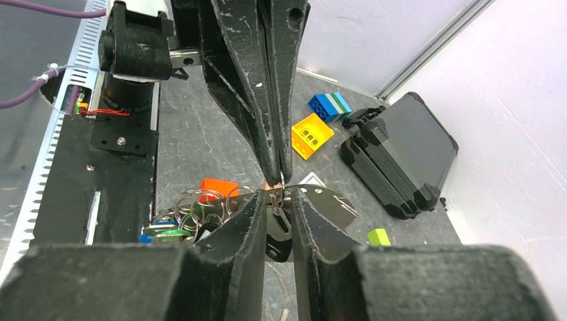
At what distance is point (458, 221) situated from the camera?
0.736 meters

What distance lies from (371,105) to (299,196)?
79.7 cm

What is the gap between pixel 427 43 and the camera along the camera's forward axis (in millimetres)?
852

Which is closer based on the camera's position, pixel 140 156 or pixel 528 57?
pixel 140 156

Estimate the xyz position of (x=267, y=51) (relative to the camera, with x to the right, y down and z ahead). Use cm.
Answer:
(-0.7, -5.2, 13.7)

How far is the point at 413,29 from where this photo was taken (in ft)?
2.637

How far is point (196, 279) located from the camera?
0.122ft

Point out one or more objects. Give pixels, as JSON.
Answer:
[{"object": "small silver keys", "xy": [164, 231]}]

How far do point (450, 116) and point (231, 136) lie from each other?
2.083 ft

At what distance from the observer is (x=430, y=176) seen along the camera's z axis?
0.591m

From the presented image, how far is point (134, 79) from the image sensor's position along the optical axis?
359 millimetres

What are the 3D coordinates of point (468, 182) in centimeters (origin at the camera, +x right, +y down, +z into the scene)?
(48.1, 5.5, 74.1)

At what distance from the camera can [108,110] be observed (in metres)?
0.405

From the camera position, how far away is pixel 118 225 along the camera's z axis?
340mm

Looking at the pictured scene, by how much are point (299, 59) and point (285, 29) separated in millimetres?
726

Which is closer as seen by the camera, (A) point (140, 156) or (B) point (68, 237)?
(B) point (68, 237)

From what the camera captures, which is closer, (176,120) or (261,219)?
(261,219)

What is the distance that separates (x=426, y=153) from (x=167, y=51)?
0.549 m
